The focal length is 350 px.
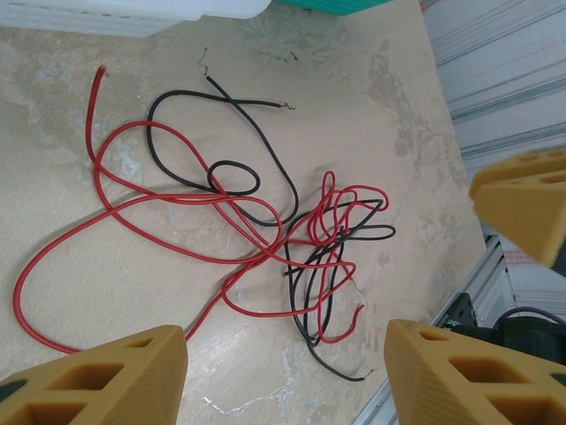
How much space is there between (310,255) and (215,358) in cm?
13.0

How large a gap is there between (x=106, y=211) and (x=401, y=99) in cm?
43.5

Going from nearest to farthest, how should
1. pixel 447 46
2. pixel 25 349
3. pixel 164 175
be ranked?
1. pixel 25 349
2. pixel 164 175
3. pixel 447 46

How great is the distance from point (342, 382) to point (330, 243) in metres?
0.14

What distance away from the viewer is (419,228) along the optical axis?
1.597 ft

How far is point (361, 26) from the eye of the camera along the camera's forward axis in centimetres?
45.8

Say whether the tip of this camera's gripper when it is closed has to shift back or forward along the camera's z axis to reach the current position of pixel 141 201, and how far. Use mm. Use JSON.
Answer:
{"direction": "forward", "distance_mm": 141}

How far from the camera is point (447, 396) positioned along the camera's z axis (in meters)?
0.06

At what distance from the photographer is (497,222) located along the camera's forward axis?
0.518ft

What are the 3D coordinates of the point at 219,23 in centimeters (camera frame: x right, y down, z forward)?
(-5.3, -16.7, 30.6)

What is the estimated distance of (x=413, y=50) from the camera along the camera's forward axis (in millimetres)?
551

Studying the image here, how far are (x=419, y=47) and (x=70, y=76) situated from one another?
53.7 centimetres

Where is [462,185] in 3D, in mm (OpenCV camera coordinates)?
(325, -44, 607)

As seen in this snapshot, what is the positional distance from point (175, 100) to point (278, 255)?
0.514 ft

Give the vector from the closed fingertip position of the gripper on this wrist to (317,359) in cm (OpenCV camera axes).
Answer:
(3.5, 10.7, 23.3)

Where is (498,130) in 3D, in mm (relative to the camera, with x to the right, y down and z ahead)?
(403, -147, 629)

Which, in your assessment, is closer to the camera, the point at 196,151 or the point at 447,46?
the point at 196,151

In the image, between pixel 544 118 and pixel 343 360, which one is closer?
pixel 343 360

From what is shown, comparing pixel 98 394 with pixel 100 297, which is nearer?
pixel 98 394

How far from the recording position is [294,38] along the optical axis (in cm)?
36.9

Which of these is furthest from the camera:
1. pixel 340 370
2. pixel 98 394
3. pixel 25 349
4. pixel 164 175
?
pixel 340 370

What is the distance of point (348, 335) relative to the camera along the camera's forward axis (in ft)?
1.17

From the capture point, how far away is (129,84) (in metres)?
0.25

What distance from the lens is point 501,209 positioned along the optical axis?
0.510 ft

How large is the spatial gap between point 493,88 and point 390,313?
1.540ft

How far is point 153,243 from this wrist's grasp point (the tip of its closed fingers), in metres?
0.17

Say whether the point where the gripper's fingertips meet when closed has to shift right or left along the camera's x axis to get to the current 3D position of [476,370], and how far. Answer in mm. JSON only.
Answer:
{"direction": "right", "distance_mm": 41}
